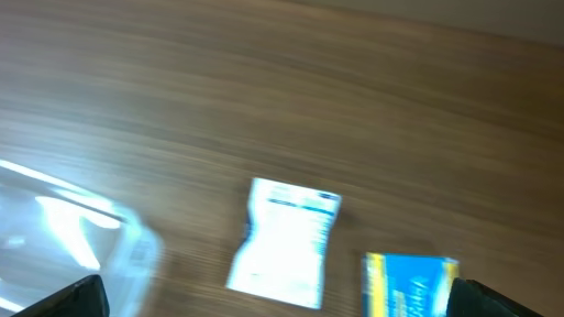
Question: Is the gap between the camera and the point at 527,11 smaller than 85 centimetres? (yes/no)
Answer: yes

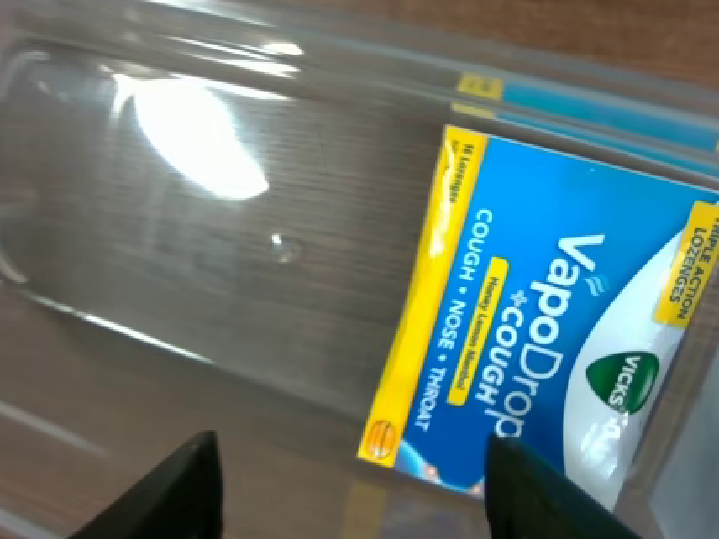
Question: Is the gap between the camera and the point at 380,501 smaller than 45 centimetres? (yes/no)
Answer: yes

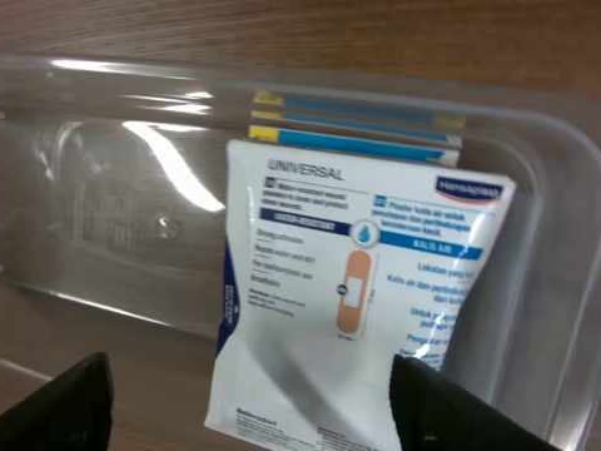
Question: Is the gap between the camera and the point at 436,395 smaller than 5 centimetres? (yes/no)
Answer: no

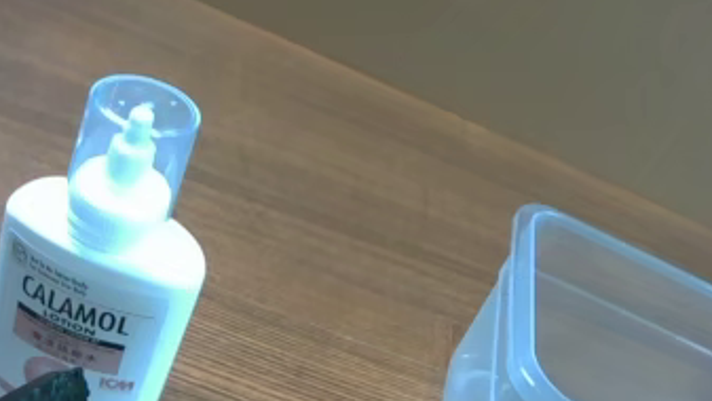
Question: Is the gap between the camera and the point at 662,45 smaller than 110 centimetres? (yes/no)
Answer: yes

